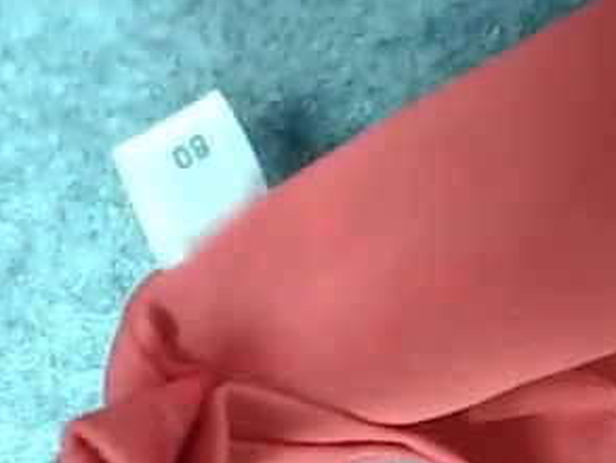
1. Which has the larger depth value, the spot at pixel (76, 331) or the spot at pixel (167, 186)?
The spot at pixel (76, 331).
2. Which has the larger depth value, the spot at pixel (217, 59) or the spot at pixel (499, 451)?
The spot at pixel (499, 451).
3. Which has the larger depth value, the spot at pixel (251, 76) or the spot at pixel (486, 438)?
The spot at pixel (486, 438).
4. How far back from the lens is the spot at pixel (99, 287)? (Unit: cm)
Around 16.1 centimetres.
5. What is the true 3D distance from the spot at pixel (99, 287) to the spot at pixel (499, 451)? (Unit: cm)
Around 7.6 centimetres.
